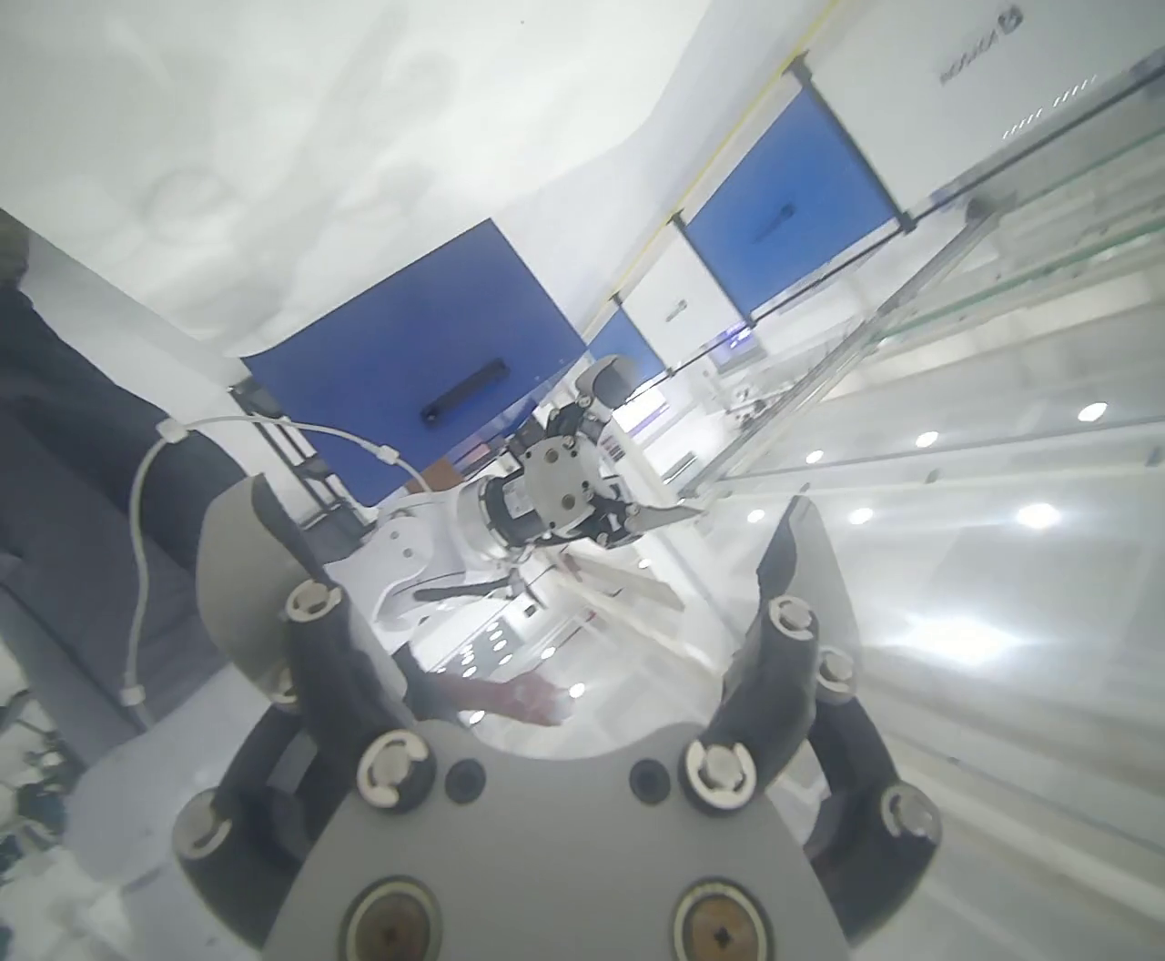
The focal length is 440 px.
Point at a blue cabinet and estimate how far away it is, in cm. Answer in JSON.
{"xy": [409, 365], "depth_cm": 56.4}
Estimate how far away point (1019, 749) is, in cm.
354.3
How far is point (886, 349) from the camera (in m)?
5.534
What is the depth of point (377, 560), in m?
0.343
